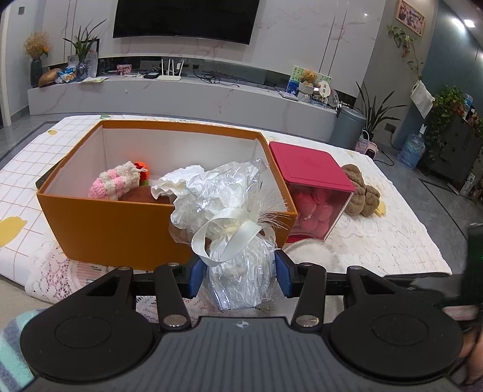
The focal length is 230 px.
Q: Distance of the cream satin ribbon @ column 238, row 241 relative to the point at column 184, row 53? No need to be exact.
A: Approximately 1915 millimetres
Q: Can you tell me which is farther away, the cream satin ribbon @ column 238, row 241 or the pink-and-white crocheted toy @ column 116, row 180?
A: The pink-and-white crocheted toy
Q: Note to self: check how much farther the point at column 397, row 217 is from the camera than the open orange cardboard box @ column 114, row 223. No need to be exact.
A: Approximately 275 millimetres
